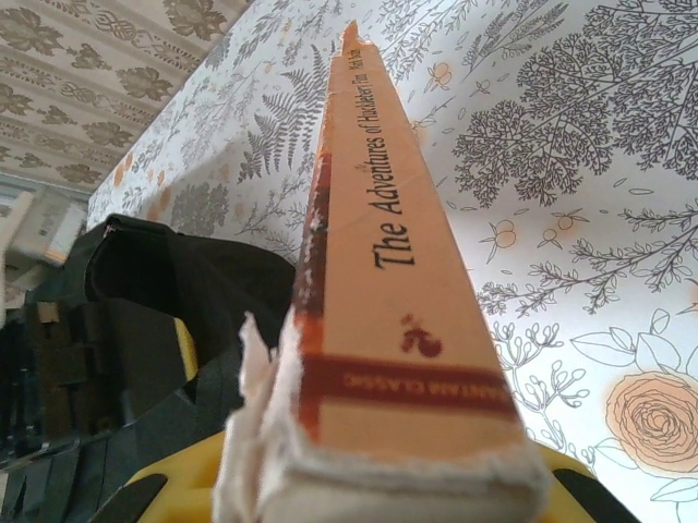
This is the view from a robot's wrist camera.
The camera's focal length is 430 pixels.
**Question:** How far does the surface at column 478, row 268 lie from the point of view of this shot? I need it in mm. A rough figure will do. Reply in plain English.
**Answer:** Roughly 234 mm from the viewpoint.

**Question:** does the camera sit more than 110 mm from the surface at column 130, row 341
Reply YES or NO.
**Answer:** YES

**Question:** From the camera's viewpoint, is the surface at column 438, row 435 closer in than the surface at column 579, row 143? Reply YES or NO.
**Answer:** YES

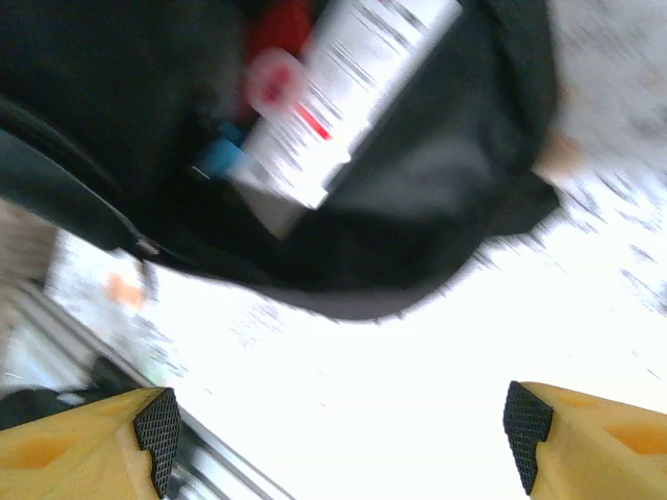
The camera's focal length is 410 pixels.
**Question:** How far does the surface at column 26, row 434 lie from the point of view of this shot? I need it in mm. A rough figure will do. Reply in plain English.
**Answer:** Roughly 70 mm from the viewpoint.

**Question:** does the camera sit more than 730 mm from the surface at column 292, row 270
Reply YES or NO.
**Answer:** NO

**Question:** From the camera's viewpoint, is the surface at column 79, row 195 closer in than the surface at column 384, row 142? Reply YES or NO.
**Answer:** YES

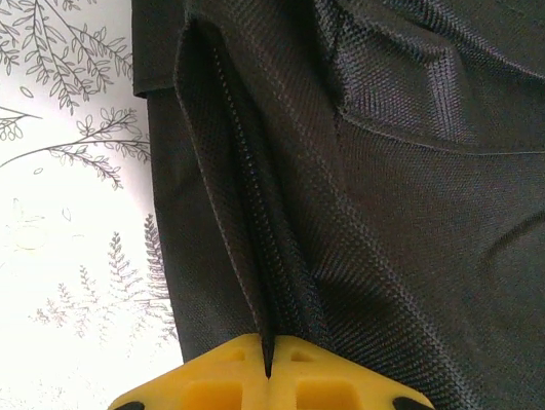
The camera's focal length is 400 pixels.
**Question:** How far does the surface at column 132, row 358 lie from the point of view of this shot? I need it in mm. A rough figure will do. Reply in plain English.
**Answer:** Roughly 198 mm from the viewpoint.

**Question:** does the camera sit more than 100 mm from the surface at column 274, row 363
Reply YES or NO.
**Answer:** NO

**Question:** From the camera's viewpoint, is the surface at column 83, row 207 closer in than the surface at column 201, row 23? Reply YES or NO.
**Answer:** NO

